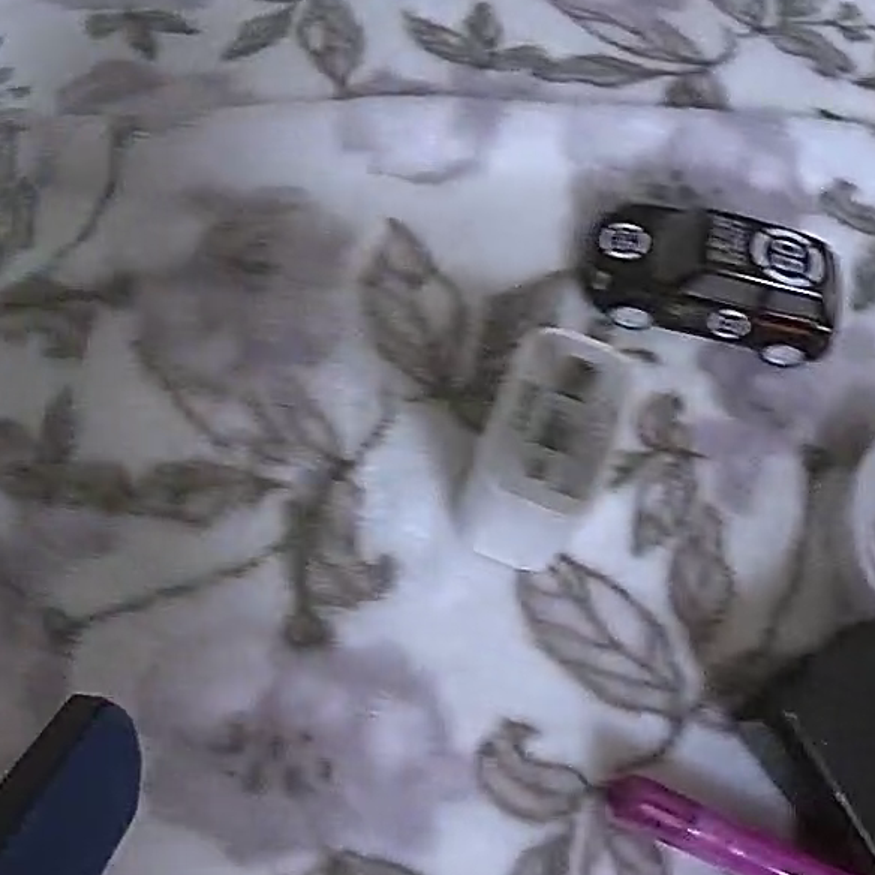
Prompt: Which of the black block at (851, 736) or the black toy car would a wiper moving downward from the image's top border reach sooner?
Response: The black toy car.

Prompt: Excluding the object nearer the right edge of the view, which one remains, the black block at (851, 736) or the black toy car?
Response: The black toy car.

